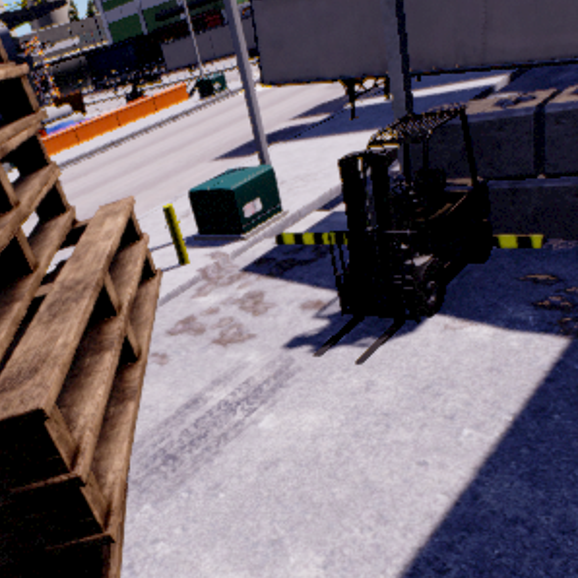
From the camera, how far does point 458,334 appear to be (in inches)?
317

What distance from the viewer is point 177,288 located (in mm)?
11436

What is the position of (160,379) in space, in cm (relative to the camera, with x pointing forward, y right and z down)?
(858, -185, 129)

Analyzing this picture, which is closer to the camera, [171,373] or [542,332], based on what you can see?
[542,332]

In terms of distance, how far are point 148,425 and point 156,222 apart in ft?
31.2

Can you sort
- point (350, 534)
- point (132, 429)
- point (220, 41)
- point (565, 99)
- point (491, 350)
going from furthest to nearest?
point (220, 41) → point (565, 99) → point (491, 350) → point (350, 534) → point (132, 429)

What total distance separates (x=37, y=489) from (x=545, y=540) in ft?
15.1

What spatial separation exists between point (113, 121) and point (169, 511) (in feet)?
123

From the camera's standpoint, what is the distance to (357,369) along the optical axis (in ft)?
25.4

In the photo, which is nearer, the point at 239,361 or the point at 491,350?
the point at 491,350

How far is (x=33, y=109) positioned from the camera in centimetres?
273

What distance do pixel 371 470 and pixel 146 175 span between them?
20.2 meters

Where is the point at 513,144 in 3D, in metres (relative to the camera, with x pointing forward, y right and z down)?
(9.88, 3.09, -1.95)

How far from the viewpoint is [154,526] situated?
18.8 ft

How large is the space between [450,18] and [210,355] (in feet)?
45.8

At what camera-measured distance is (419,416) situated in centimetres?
664

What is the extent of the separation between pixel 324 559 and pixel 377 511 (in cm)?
70

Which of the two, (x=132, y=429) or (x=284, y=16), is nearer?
(x=132, y=429)

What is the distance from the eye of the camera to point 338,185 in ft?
50.0

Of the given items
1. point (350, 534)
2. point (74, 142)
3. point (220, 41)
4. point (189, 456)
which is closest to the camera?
point (350, 534)

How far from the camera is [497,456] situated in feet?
19.2

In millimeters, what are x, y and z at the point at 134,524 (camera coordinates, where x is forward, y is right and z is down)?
(5818, -1552, 2370)

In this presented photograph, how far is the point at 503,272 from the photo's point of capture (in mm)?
9394
